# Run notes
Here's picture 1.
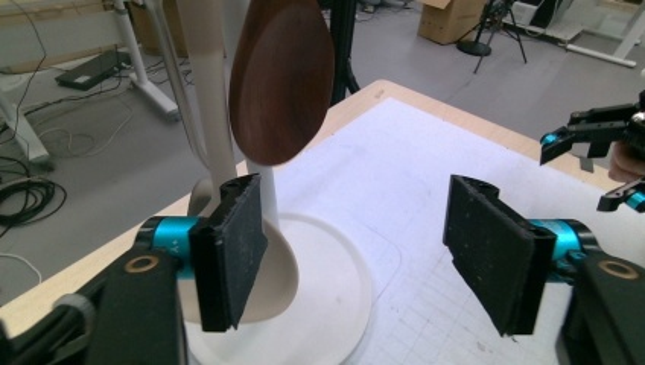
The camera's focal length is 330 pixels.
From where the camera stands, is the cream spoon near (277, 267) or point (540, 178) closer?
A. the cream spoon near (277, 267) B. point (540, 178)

A

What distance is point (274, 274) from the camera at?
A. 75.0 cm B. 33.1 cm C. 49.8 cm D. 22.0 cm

D

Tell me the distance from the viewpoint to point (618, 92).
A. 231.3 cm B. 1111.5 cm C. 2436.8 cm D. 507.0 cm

A

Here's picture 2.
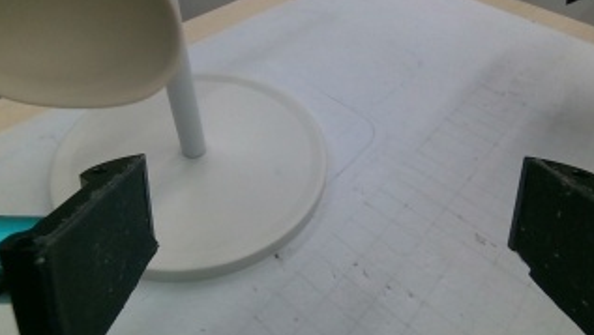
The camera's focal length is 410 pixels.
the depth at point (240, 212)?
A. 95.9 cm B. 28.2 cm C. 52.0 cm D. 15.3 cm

B

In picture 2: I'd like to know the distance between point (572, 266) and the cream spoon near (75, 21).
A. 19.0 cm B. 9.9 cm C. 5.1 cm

A

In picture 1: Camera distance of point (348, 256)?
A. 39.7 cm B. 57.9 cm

A

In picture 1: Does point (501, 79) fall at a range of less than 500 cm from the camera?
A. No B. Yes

B

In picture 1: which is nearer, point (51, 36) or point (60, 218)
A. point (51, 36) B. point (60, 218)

B

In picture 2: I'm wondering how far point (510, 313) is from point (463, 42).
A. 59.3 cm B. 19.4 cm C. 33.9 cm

C

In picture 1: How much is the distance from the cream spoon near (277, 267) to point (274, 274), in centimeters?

0.5 cm

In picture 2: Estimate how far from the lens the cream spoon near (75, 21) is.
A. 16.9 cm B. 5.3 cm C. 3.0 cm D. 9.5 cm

A

